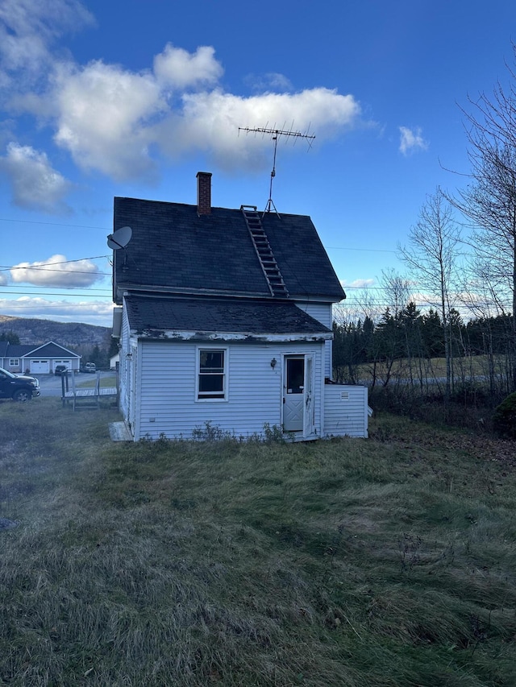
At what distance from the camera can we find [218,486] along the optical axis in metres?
7.88

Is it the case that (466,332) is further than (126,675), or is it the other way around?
(466,332)

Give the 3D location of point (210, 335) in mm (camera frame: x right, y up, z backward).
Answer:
(-1204, 202, -11352)

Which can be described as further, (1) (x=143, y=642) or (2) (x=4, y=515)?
(2) (x=4, y=515)

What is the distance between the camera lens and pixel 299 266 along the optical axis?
1673cm

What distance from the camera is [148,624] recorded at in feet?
12.1

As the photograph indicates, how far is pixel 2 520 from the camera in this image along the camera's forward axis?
5750 millimetres

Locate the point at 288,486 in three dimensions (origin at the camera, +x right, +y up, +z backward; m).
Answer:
(0.53, -2.50, -7.88)

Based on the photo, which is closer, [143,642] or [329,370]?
[143,642]

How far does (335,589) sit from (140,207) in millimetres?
15753

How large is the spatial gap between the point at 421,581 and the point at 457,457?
310 inches

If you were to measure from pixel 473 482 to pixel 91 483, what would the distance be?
729 centimetres

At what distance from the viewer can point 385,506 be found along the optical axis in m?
6.96

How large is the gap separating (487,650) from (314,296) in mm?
12848

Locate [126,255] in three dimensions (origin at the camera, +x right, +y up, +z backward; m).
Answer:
(-4.22, 2.82, -14.49)

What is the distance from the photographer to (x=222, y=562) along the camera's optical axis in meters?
4.83

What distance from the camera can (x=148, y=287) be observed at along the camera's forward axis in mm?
13820

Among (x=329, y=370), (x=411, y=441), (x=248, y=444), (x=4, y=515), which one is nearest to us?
(x=4, y=515)

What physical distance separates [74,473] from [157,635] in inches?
216

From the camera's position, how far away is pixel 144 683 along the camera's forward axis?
3.06 metres

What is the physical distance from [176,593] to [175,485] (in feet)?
12.5

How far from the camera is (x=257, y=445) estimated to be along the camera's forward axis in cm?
1120

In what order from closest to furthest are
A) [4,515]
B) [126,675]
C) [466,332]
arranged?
1. [126,675]
2. [4,515]
3. [466,332]
